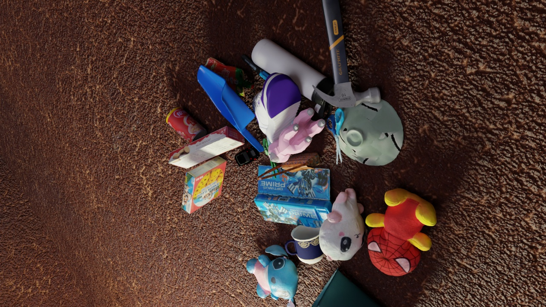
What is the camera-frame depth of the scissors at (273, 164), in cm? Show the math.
Edge pixels: (266, 138), (263, 178)
Actual size across the line of sight ≈ 11.2 cm
Size in the image = sqrt((266 - 263)^2 + (178 - 138)^2) = 40 px
Focal length ≈ 390 px
Depth = focal length * actual size / size in the image = 390 * 11.2 / 40 = 109.2 cm
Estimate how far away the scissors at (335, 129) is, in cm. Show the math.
Edge pixels: (338, 108), (335, 163)
Actual size across the line of sight ≈ 12.8 cm
Size in the image = sqrt((338 - 335)^2 + (163 - 108)^2) = 55 px
Depth = focal length * actual size / size in the image = 390 * 12.8 / 55 = 90.8 cm
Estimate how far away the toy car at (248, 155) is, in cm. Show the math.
Edge pixels: (236, 162), (258, 151)
Actual size across the line of sight ≈ 7.1 cm
Size in the image = sqrt((258 - 236)^2 + (162 - 151)^2) = 25 px
Depth = focal length * actual size / size in the image = 390 * 7.1 / 25 = 110.8 cm
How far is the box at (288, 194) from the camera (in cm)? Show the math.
Edge pixels: (254, 198), (330, 198)
Actual size across the line of sight ≈ 20.9 cm
Size in the image = 330 - 254 = 76 px
Depth = focal length * actual size / size in the image = 390 * 20.9 / 76 = 107.2 cm
